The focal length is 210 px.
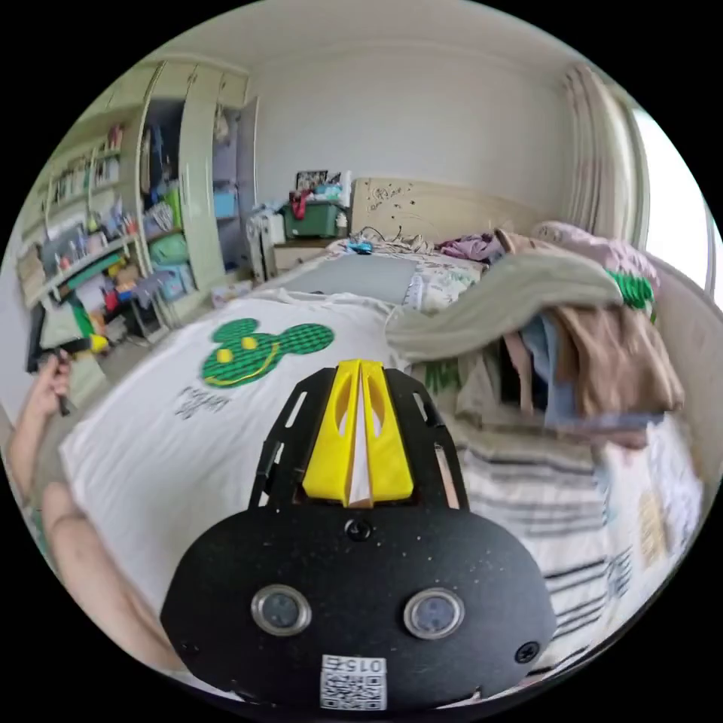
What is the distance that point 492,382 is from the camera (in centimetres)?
31.7

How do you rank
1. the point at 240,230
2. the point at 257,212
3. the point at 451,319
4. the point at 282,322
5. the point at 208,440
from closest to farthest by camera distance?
the point at 208,440, the point at 451,319, the point at 282,322, the point at 257,212, the point at 240,230

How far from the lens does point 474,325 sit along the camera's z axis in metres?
0.348

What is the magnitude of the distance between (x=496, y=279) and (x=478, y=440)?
0.292 metres

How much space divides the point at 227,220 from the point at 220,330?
311.8 cm

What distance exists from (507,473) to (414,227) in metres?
2.540

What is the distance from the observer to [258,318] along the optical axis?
581mm

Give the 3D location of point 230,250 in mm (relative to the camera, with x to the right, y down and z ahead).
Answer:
(-1965, -1769, 2599)

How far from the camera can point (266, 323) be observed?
22.02 inches

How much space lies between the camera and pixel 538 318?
0.837 ft

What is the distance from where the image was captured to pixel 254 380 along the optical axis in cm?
37.7

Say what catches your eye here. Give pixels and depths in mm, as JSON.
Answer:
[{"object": "spread white long sleeve", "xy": [188, 444], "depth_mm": 252}]

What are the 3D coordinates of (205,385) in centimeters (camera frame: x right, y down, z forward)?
(-30.3, 4.0, 35.5)

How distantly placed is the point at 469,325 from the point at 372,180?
8.377 ft

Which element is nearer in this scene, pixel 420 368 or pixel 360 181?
pixel 420 368

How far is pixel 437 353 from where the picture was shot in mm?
395

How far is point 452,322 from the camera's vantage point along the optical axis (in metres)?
0.397

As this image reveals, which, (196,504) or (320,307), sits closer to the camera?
(196,504)
